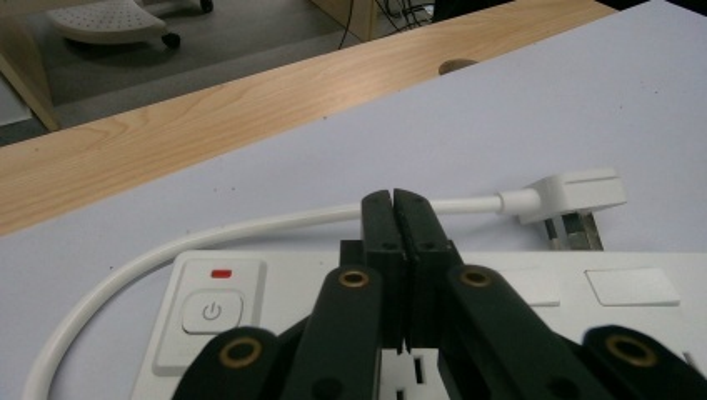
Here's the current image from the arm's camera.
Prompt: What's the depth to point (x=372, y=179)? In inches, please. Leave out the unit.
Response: 7.5

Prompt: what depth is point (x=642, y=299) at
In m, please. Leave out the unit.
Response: 0.126

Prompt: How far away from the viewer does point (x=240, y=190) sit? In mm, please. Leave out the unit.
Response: 181

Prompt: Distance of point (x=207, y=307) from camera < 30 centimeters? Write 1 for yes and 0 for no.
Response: 1

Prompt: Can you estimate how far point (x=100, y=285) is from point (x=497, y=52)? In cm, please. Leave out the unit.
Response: 33.9

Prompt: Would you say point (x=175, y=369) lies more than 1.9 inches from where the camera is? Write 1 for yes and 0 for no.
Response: 1

